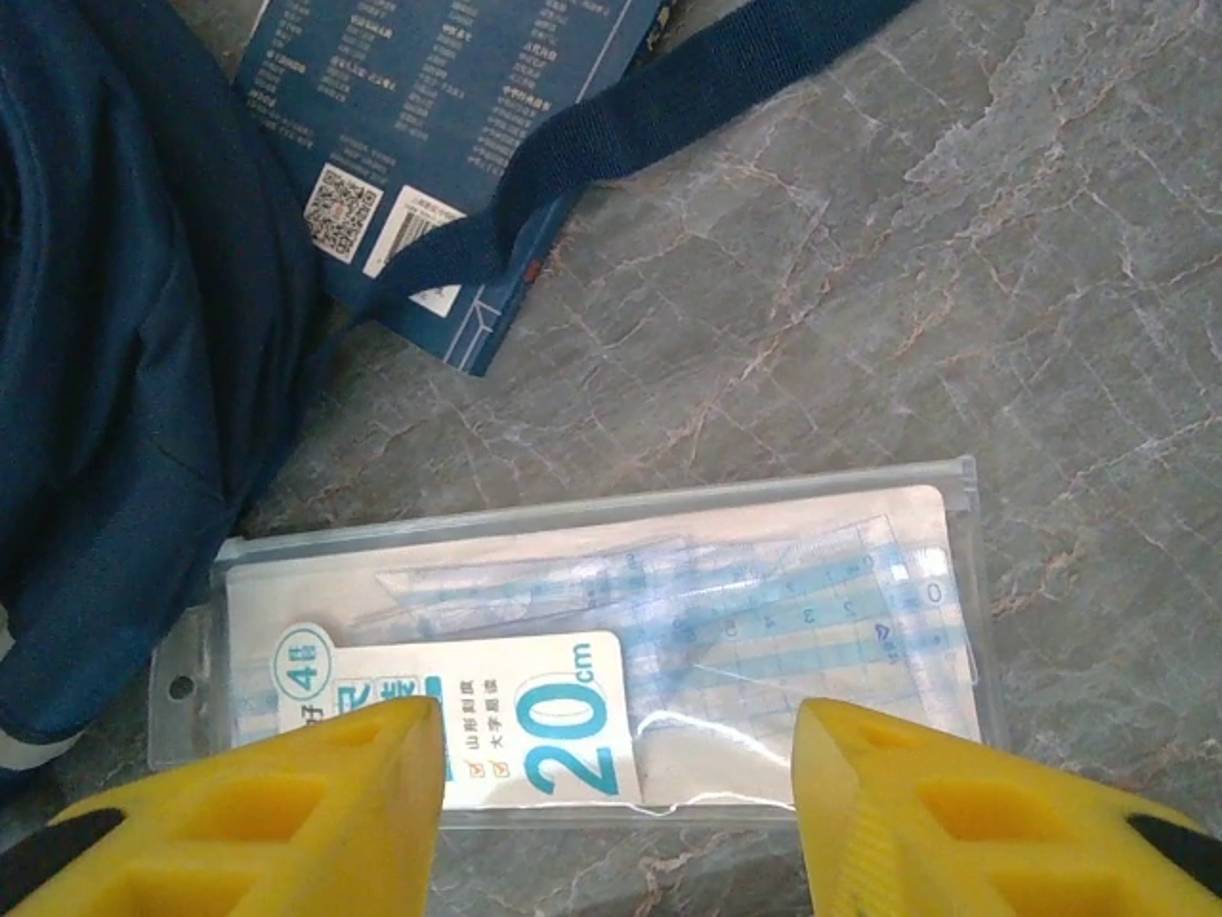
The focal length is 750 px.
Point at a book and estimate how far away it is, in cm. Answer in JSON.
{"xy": [396, 106], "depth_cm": 22.7}
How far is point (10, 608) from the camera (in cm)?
18.8
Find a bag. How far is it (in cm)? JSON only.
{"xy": [163, 367], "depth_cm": 17.6}
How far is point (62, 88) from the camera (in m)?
0.159
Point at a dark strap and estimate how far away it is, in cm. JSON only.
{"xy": [774, 42], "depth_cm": 20.7}
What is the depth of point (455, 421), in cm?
22.5
